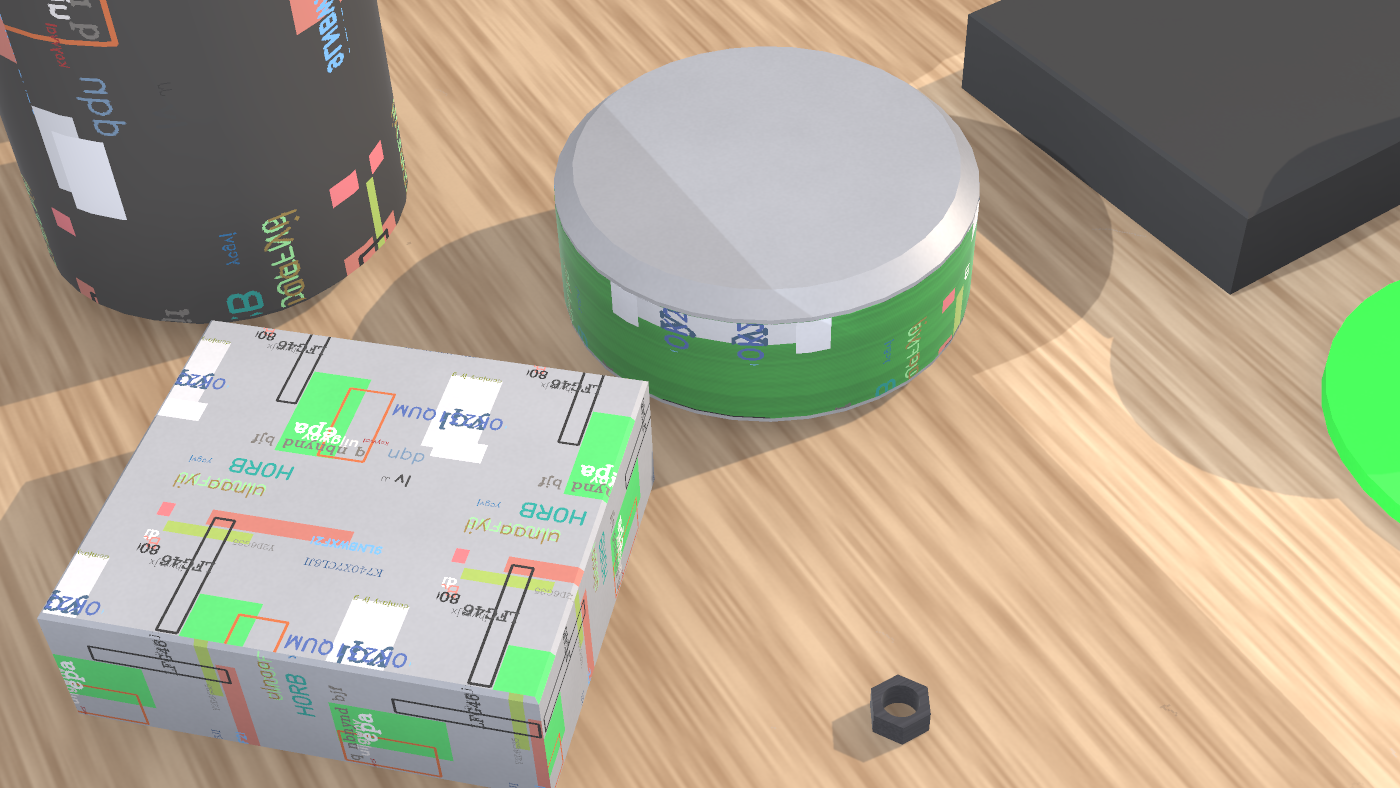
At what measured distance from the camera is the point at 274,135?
36.5cm

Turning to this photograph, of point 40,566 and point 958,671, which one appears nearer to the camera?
point 958,671

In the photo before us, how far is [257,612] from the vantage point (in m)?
0.308

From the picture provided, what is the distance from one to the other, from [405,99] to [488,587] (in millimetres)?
178

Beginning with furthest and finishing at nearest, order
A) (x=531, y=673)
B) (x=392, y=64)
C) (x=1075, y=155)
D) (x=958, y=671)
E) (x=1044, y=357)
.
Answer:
(x=392, y=64)
(x=1075, y=155)
(x=1044, y=357)
(x=958, y=671)
(x=531, y=673)

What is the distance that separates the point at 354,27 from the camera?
371 mm

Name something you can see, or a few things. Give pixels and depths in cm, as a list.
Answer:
- box (362, 555): 31.6 cm

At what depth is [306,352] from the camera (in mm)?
350

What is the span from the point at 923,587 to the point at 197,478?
0.427 ft

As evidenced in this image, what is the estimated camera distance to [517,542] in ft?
1.040

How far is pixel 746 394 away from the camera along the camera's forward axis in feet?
1.193

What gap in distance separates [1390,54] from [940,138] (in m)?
0.113

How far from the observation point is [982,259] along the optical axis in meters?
0.406

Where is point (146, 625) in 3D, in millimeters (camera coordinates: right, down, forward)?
(-90, 37, 307)

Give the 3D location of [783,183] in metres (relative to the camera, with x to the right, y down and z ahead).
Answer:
(0.016, -0.041, 0.371)

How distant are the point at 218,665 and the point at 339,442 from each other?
0.047 meters

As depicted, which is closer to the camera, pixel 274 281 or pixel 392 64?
pixel 274 281

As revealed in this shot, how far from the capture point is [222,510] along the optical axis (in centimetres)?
32.4
